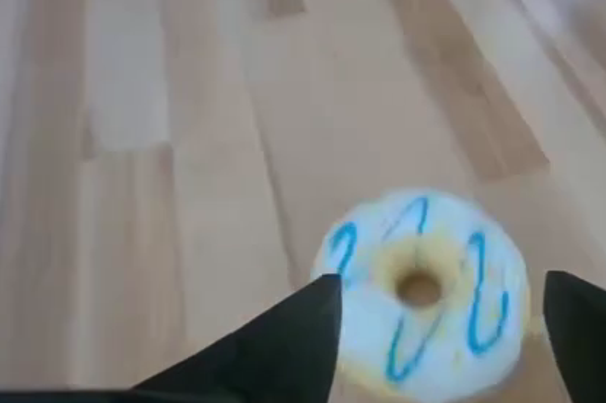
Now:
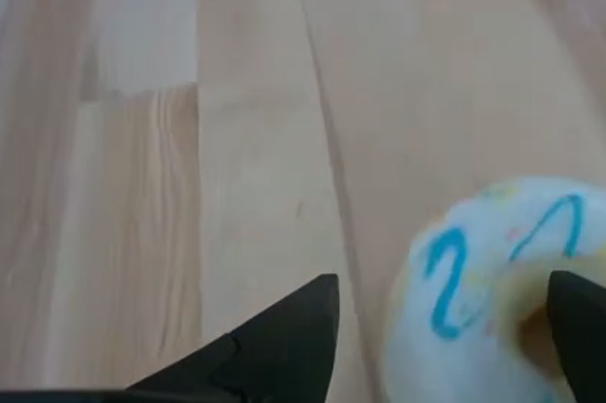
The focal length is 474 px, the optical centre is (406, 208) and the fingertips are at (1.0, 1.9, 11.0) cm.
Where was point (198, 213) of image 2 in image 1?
[178, 235]
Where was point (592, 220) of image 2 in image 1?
[433, 211]
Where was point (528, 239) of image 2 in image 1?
[394, 225]
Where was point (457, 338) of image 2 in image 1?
[351, 289]
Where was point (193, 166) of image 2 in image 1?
[171, 206]
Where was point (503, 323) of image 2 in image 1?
[382, 279]
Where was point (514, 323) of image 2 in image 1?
[391, 279]
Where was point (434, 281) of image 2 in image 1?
[336, 256]
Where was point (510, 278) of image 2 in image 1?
[384, 250]
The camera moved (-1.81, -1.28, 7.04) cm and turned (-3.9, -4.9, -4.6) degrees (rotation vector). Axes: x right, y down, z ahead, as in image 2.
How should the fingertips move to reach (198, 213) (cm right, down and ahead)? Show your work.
Match in image 1: (178, 235)
Lens distortion: small
With the camera's turn undone = (178, 235) rotated by (3.9, 4.9, 4.6) degrees = (226, 186)
Disparity in x = 226 - 198 = 28 px
Pixels from centre = 226 - 406 = -180 px
Depth = (focal length * move right - pixels from centre * move ahead) / disparity = (474 * (-1.81) - (-180) * 7.04) / 28 = (-857.94 - (-1267.2)) / 28 = 409.26 / 28 = 14.6 cm
Right of the camera = (x - centre x) * depth / focal length = (198 - 406) * 14.6 / 474 = -6.4 cm
Down from the camera = (y - centre y) * depth / focal length = (213 - 208) * 14.6 / 474 = 0.2 cm
From the fingertips = (right, down, depth) - fingertips = (-6.4, 0.2, 14.6) - (1.0, 1.9, 11.0) = (-7.4, -1.7, 3.6) cm
If I closed now, would that point be between the fingertips? no
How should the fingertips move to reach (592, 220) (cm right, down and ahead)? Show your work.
Match in image 1: (433, 211)
Lens distortion: small
With the camera's turn undone = (433, 211) rotated by (3.9, 4.9, 4.6) degrees = (475, 182)
Disparity in x = 475 - 592 = -117 px
Pixels from centre = 475 - 406 = 69 px
Depth = (focal length * move right - pixels from centre * move ahead) / disparity = (474 * (-1.81) - 69 * 7.04) / (-117) = (-857.94 - 485.76) / (-117) = -1343.7 / (-117) = 11.5 cm
Right of the camera = (x - centre x) * depth / focal length = (592 - 406) * 11.5 / 474 = 4.5 cm
Down from the camera = (y - centre y) * depth / focal length = (220 - 208) * 11.5 / 474 = 0.3 cm
From the fingertips = (right, down, depth) - fingertips = (4.5, 0.3, 11.5) - (1.0, 1.9, 11.0) = (3.5, -1.6, 0.5) cm
If I closed now, would that point be between the fingertips? maybe
